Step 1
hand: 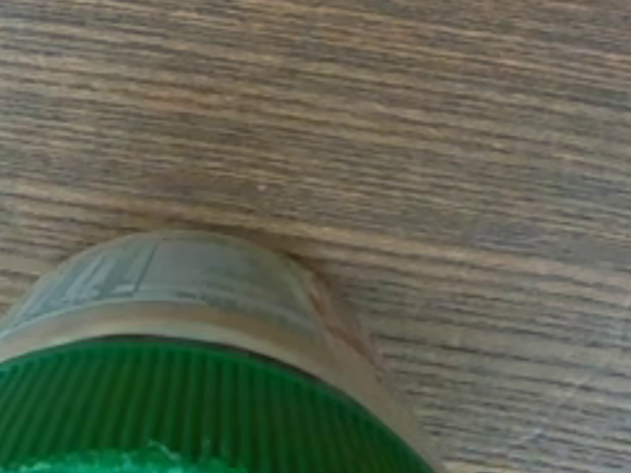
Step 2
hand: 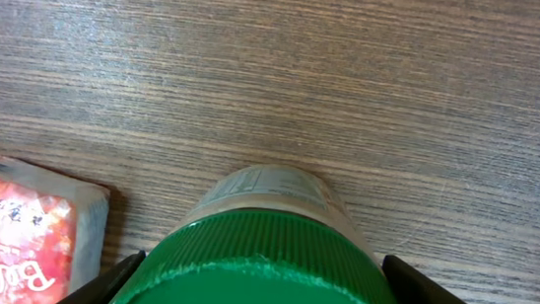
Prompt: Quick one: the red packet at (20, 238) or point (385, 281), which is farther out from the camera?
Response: red packet at (20, 238)

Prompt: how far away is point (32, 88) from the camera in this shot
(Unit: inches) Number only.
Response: 5.3

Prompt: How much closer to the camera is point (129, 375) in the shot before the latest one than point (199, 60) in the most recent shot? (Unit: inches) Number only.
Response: 2.4

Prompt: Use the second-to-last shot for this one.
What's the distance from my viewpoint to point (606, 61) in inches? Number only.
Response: 5.4

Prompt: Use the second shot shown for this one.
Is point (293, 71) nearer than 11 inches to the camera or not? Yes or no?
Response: yes

